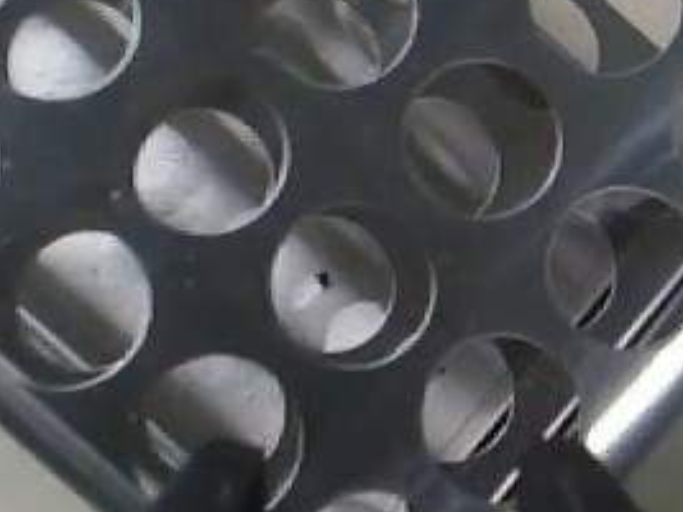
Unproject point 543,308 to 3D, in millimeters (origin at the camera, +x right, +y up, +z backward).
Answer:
(27, -7, -168)

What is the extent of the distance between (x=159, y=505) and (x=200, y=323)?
0.07 metres

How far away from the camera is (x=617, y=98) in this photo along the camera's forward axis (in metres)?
0.17

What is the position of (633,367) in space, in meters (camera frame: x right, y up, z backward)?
(0.039, -0.015, -0.167)

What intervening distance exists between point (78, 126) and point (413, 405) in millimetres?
57

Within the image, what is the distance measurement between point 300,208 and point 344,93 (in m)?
0.02

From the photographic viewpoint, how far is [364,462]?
0.17 meters

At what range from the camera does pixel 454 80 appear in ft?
0.57

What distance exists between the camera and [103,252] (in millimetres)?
231

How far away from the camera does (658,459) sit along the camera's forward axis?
25.4 centimetres

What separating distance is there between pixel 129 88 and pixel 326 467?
56 mm

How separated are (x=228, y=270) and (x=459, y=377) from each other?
0.04 metres

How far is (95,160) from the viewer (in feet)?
0.54

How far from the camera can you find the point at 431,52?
170mm

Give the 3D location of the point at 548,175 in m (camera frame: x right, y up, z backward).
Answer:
(0.028, 0.011, -0.169)

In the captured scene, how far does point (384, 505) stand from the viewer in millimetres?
165

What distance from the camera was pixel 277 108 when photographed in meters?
0.17

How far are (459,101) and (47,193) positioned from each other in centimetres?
5.8
